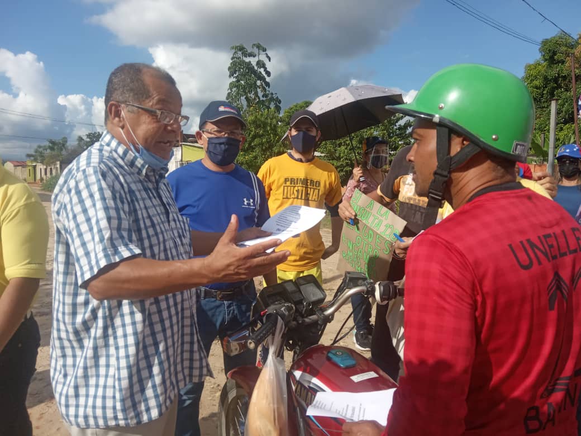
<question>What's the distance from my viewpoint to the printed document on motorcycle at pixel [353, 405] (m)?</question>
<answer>1.27 meters.</answer>
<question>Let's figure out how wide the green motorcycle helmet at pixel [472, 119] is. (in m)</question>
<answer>0.27 meters.</answer>
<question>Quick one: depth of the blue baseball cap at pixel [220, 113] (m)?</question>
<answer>1.98 meters.</answer>
